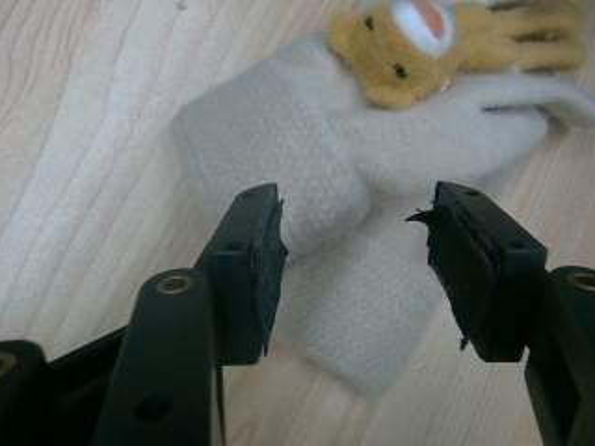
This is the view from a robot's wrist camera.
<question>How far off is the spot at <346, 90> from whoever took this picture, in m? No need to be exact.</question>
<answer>Approximately 0.14 meters.</answer>
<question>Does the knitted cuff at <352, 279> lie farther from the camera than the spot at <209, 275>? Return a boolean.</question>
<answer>True</answer>
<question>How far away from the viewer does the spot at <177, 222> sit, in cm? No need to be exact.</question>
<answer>16 centimeters from the camera.</answer>
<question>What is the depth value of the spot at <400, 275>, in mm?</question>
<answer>About 154 millimeters from the camera.</answer>
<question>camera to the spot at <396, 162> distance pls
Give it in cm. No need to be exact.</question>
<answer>Around 14 centimeters.</answer>
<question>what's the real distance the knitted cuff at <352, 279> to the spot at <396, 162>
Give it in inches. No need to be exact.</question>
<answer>approx 2 inches</answer>
